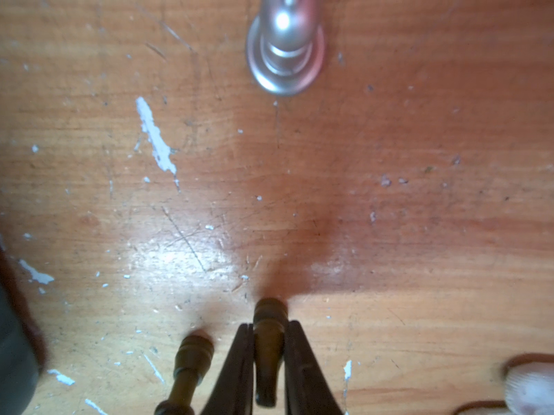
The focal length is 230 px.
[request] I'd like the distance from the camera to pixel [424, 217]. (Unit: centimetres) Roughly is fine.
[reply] 10
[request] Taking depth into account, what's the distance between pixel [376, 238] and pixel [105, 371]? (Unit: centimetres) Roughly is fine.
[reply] 16
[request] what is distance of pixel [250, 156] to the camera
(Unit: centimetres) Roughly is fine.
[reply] 9
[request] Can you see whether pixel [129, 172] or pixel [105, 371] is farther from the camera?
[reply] pixel [105, 371]
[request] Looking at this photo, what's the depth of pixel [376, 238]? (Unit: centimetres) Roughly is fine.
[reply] 10
